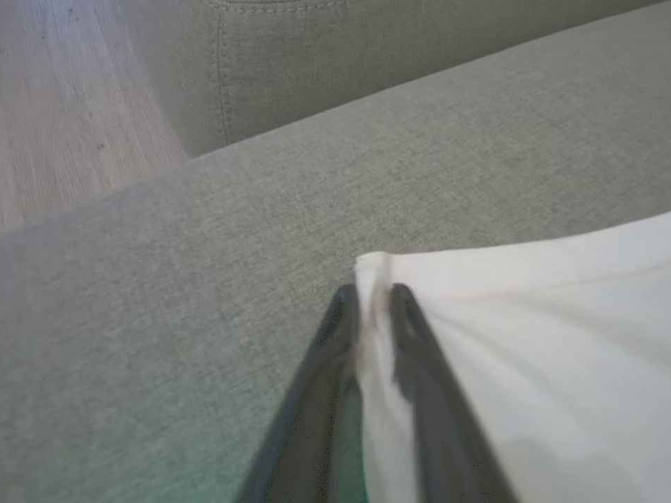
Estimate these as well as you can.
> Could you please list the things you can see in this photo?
I can see a white piece of fabric, two dark gripper fingers, grey upholstered surfaces and a patch of wood-look floor.
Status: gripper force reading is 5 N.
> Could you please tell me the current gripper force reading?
The gripper force reading is 5 N.
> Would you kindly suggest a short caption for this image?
Gripper pinching the corner of white cloth
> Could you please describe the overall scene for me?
Two dark gripper fingers are at the corner of a white piece of fabric, which lies on a grey textile surface. Behind it is another grey upholstered piece with visible stitching, and a light wood-look floor shows at the upper left.
> Measured from the camera, is pixel 576,141 farther than the point at 589,314? Return JSON.
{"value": true}
> Next, the distance between the point at 589,314 and pixel 49,299. (Unit: inches) Return JSON.
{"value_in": 6.5}
